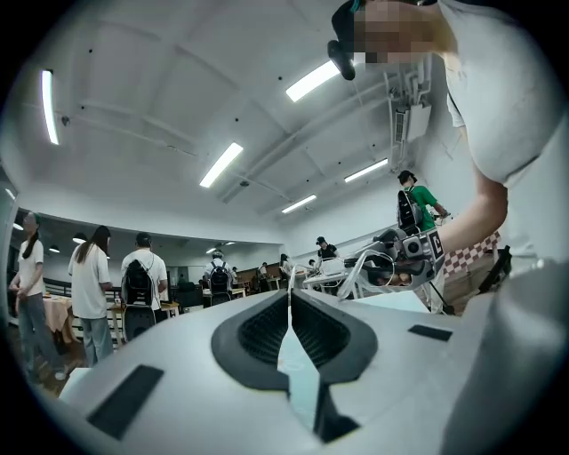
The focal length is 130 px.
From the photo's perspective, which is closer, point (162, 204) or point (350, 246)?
point (162, 204)

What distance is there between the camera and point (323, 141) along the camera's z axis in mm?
2842

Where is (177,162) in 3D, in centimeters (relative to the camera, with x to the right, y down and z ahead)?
(-250.7, -144.4, 241.4)

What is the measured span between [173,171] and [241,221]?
96.99 inches

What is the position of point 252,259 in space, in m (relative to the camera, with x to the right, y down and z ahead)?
(-1.473, 1.524, 5.655)

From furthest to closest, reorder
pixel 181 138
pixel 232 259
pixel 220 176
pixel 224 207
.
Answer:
pixel 232 259 → pixel 224 207 → pixel 220 176 → pixel 181 138

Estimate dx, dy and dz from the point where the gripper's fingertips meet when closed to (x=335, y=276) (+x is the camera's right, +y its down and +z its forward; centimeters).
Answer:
(78.0, 78.6, 191.5)

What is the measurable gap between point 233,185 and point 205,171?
0.805 metres

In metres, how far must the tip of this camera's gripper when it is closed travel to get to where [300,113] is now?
3.028

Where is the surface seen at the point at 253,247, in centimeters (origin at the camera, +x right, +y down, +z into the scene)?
(-144.8, 99.1, 577.0)

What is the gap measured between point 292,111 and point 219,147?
169.6 cm

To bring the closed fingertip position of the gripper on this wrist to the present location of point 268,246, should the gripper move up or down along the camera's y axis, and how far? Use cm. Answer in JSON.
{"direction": "down", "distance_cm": 89.0}

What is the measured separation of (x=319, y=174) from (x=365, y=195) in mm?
1905

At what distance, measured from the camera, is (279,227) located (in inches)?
234.99

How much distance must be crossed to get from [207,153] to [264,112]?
1498 mm

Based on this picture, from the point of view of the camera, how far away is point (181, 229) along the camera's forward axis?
274.3 cm

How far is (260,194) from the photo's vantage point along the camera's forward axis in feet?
13.881

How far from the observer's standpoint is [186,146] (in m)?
2.191

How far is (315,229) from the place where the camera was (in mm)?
5237

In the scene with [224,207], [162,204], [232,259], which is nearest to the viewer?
[162,204]

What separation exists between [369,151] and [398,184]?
166.2cm

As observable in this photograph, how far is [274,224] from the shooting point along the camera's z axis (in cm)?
574.3

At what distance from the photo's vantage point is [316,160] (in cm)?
334.7

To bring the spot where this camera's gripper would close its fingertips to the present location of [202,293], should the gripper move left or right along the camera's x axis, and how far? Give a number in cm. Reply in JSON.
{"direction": "left", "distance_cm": 186.6}

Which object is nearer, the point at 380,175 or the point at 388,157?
the point at 388,157

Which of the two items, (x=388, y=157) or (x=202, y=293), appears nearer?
(x=202, y=293)

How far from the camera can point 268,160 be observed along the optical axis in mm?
3033
